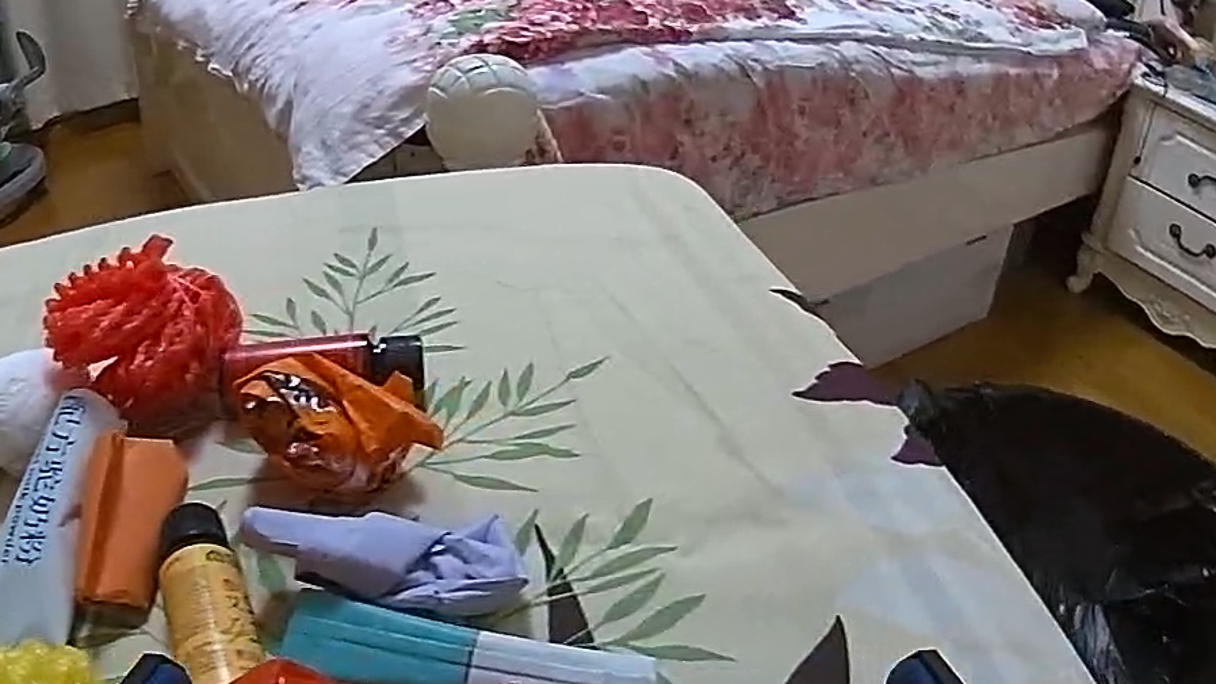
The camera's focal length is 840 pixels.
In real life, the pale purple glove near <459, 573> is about 0.06 meters long.
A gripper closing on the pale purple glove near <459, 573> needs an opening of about 0.02 meters.
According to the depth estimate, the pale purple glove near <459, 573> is 0.21 meters from the camera.
